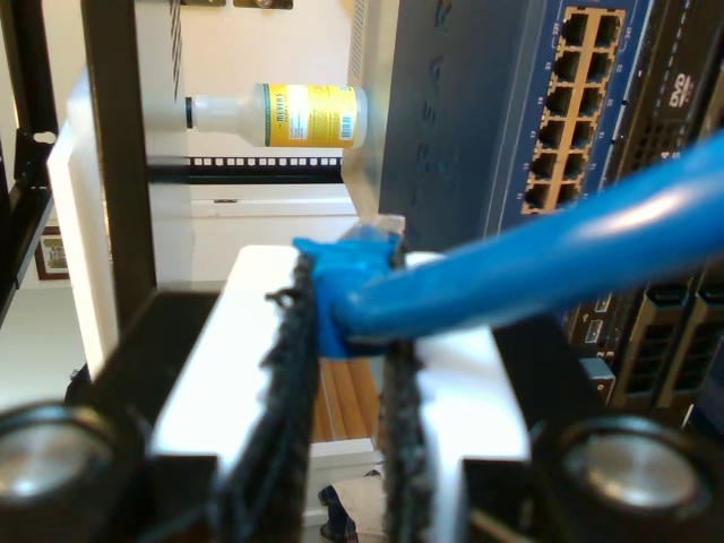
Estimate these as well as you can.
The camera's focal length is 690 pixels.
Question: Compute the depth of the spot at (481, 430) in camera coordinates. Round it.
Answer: Around 7 cm.

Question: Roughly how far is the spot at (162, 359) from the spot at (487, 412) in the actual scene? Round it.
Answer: Around 4 cm.

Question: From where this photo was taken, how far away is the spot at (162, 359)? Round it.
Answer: Around 8 cm.

